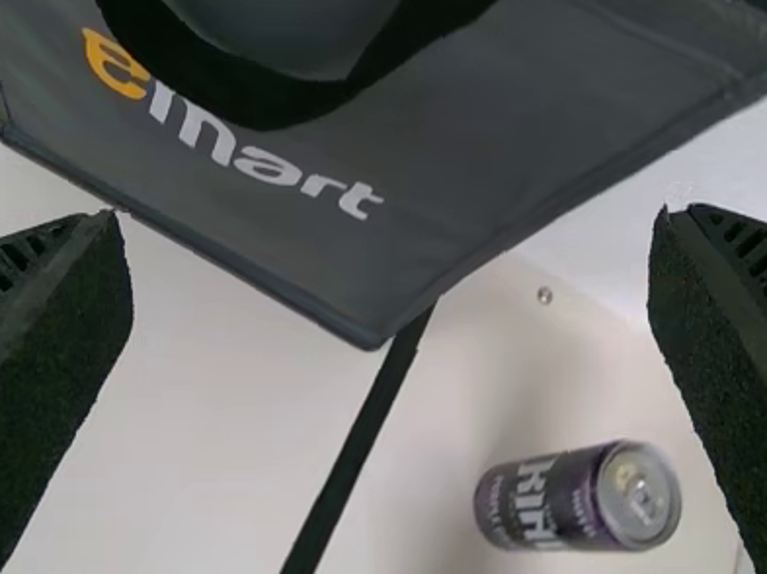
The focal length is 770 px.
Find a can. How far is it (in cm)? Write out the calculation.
Position in the image: (605, 498)
Endpoints: (577, 450), (577, 549)
Apparent size = 549 - 450 = 99 px
Real size: about 5.4 cm
Distance from the camera = focal length * real size / apparent size = 770 * 5.4 / 99 = 42.0 cm
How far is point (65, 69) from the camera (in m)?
0.364
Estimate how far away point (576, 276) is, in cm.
61.8
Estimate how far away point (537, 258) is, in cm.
61.9
